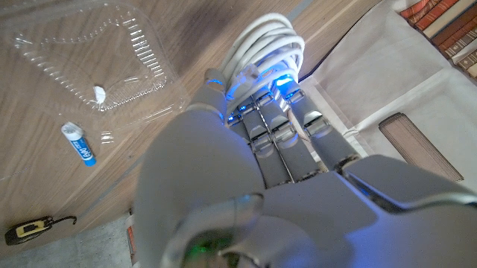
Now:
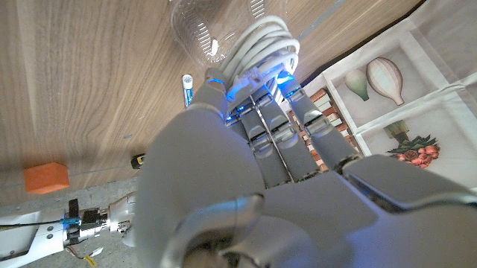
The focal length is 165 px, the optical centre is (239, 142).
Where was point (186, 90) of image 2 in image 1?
[72, 142]
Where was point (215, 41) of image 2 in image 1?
[100, 87]
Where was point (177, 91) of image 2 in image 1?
[61, 143]
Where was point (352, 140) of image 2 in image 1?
hidden
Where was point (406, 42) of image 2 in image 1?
[313, 94]
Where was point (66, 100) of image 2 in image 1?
out of view
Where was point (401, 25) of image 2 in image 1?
[307, 81]
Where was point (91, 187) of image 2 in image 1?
out of view
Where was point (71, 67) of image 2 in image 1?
out of view
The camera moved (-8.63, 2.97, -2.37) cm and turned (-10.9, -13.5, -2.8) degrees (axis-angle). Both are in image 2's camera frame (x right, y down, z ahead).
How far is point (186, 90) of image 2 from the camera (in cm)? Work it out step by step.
Same point in image 1: (72, 142)
Lens distortion: small
Corrected for the turn = (72, 142) rotated by (10.9, 13.5, 2.8) degrees = (135, 107)
Disparity in x = 135 - 186 = -51 px
Pixels from centre = 135 - 239 = -104 px
Depth = (focal length * move right - pixels from centre * move ahead) / disparity = (165 * (-8.63) - (-104) * (-2.37)) / (-51) = (-1423.95 - 246.48) / (-51) = -1670.43 / (-51) = 32.8 cm
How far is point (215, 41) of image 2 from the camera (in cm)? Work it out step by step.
Same point in image 1: (100, 87)
Lens distortion: small, but non-square pixels can throw off triangulation
Estimated depth ~ 26.1 cm
